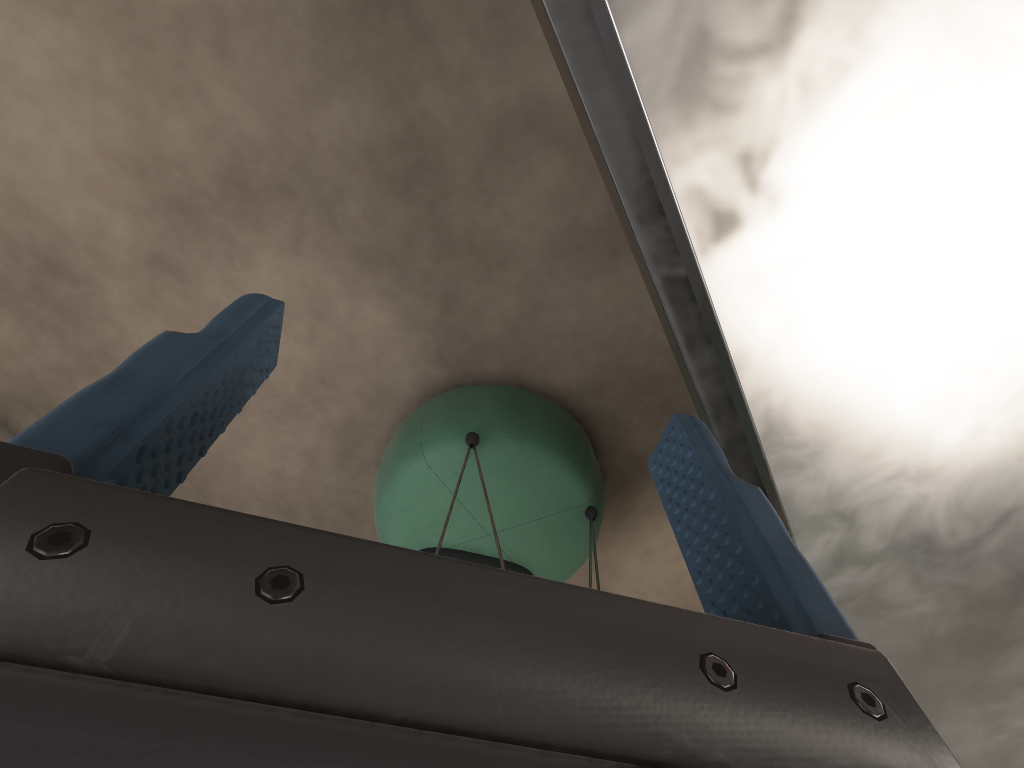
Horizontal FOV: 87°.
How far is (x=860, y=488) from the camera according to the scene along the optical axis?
0.403 metres

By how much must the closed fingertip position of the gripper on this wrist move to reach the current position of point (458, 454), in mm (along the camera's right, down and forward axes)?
(-98, 139, 918)

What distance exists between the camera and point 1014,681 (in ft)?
1.711

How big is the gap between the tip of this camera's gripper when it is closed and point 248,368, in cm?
6.0

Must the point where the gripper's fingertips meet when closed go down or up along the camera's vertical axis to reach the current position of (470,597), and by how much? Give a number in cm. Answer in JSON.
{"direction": "down", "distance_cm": 2.3}

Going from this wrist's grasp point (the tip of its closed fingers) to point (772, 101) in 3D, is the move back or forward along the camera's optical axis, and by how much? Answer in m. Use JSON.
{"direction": "forward", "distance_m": 0.125}

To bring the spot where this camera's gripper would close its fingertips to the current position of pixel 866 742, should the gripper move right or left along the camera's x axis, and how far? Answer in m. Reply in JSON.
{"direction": "right", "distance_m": 0.049}

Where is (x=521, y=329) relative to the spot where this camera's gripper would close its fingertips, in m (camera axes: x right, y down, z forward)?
(0.029, -0.121, 1.026)

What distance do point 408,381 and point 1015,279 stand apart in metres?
1.061

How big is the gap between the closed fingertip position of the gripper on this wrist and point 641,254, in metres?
0.263

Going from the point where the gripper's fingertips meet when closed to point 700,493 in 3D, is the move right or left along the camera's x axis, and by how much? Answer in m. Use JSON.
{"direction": "right", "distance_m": 0.055}

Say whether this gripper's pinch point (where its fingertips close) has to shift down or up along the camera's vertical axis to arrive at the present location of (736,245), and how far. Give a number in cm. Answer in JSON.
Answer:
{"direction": "up", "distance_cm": 8.2}

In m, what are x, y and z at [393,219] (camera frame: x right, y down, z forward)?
(-0.234, -0.325, 1.062)

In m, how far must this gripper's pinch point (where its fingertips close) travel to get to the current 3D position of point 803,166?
0.250

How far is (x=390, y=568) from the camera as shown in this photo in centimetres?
6.1

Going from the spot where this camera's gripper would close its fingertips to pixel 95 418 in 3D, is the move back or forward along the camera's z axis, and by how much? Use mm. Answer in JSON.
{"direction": "back", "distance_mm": 70}

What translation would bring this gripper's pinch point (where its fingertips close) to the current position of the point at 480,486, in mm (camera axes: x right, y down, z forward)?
(-56, 210, 956)

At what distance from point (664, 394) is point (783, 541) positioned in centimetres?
118.7

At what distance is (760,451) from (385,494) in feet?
2.902

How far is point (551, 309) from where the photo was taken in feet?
3.797
